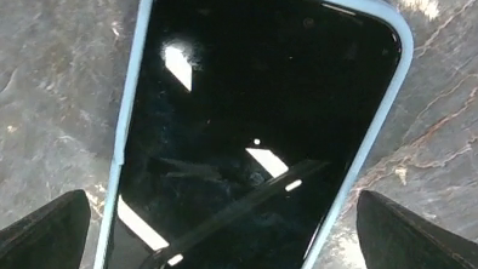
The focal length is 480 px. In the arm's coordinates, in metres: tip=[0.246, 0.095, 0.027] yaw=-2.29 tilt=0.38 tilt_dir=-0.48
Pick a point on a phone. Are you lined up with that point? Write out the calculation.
Phone: at (249, 152)
Going straight down, the gripper lands at: (224, 187)
Gap right in the image: about 0.007 m
Gap up in the image: about 0.013 m
Image right, in the arm's axes = (cos(yaw), sin(yaw)) = (cos(-2.29), sin(-2.29)) = (-0.659, -0.752)
Image up, in the arm's axes = (-sin(yaw), cos(yaw)) = (0.752, -0.659)
Move = gap right * image right + gap up * image up = 0.007 * (-0.659, -0.752) + 0.013 * (0.752, -0.659) = (0.005, -0.014) m
Goal = tip + move = (0.246, 0.095) + (0.005, -0.014) = (0.251, 0.081) m
Distance to move = sqrt(0.005^2 + (-0.014)^2) = 0.015 m
Lined up (within 0.02 m)? 0.015 < 0.02, so yes
